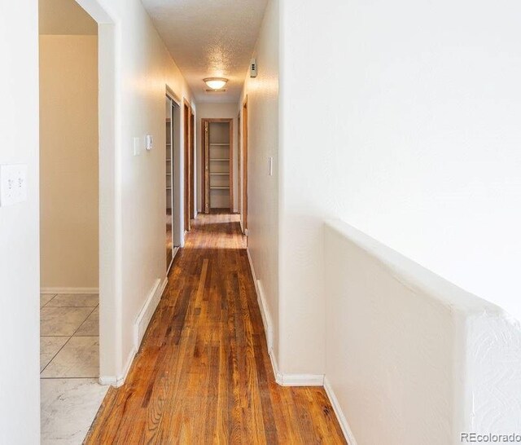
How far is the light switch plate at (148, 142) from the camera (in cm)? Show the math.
Edges: (148, 134), (148, 150)
Physical span ≈ 10.9 cm
Span in pixels = 150 - 134 = 16 px
Focal length ≈ 500 px
Distance = focal length · physical span / span in pixels = 500 · 10.9 / 16 = 340.6 cm
